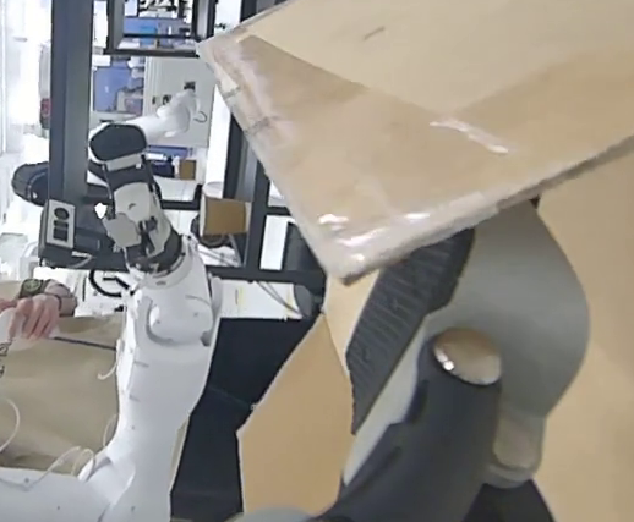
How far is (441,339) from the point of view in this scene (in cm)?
8.4

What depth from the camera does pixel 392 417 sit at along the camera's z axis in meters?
0.083

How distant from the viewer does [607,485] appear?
0.610 feet

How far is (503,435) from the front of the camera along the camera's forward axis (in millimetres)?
91

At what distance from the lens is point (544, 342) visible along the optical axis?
0.300ft

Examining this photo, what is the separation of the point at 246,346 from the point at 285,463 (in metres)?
0.913

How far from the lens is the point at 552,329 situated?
0.300 feet

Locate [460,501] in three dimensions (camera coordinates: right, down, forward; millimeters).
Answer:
(14, 26, 75)

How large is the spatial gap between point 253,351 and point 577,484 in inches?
44.29

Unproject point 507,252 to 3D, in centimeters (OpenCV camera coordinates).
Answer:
(2.5, -0.1, 9.2)

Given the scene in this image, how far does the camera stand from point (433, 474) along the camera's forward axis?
2.91 inches

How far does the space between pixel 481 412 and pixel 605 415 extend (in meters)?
0.122

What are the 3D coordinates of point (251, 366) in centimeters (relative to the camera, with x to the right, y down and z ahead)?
(-14.4, 22.9, 127.0)

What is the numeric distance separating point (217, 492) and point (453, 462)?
1.131 m

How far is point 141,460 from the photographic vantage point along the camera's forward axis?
0.753 m

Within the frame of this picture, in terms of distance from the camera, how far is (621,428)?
7.17 inches
